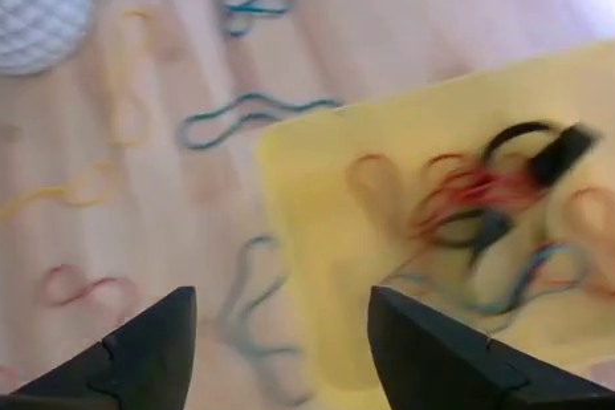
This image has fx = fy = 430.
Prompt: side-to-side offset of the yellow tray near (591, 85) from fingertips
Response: In the left-right direction, the yellow tray is displaced from the claw by 10 inches right.

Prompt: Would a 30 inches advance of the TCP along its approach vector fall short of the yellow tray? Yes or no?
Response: no

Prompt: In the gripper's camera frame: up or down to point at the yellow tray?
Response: For the jaws to point directly at the yellow tray, the camera frame direction is up.

